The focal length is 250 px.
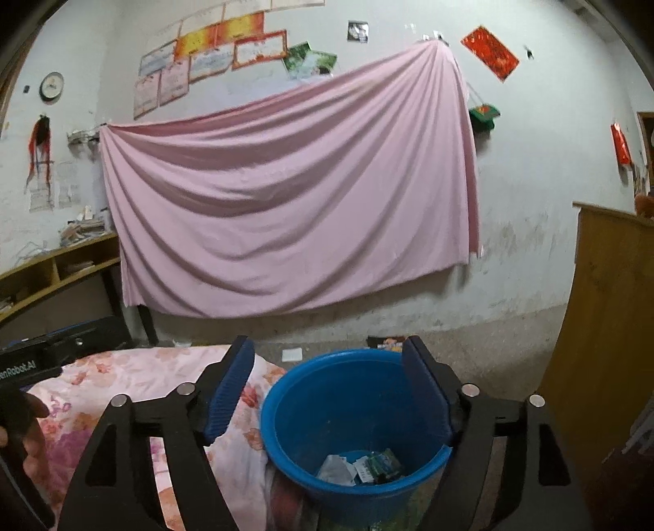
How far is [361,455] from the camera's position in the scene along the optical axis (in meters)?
0.435

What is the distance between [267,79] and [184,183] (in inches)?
24.65

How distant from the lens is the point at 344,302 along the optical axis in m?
1.194

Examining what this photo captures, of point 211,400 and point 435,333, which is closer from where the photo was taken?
point 211,400

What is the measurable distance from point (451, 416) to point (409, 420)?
1.303 feet

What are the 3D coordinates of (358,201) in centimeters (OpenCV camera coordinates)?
(14.3, -29.2, 100.8)

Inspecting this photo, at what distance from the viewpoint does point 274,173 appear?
3.236ft

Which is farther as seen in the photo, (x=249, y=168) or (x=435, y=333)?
(x=435, y=333)

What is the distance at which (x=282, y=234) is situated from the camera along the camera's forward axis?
1.053m

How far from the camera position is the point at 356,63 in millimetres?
865

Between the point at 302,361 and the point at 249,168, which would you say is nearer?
the point at 249,168

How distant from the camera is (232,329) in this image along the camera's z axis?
4.112ft

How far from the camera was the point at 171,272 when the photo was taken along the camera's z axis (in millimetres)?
1046

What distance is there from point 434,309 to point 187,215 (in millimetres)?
1300

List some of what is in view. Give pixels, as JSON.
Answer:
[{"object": "wooden cabinet", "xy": [605, 327]}]

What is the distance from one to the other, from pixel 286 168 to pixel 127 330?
1462 mm

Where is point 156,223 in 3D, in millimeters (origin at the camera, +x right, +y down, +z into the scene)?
(-802, -232, 996)

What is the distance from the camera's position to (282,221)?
41.11 inches
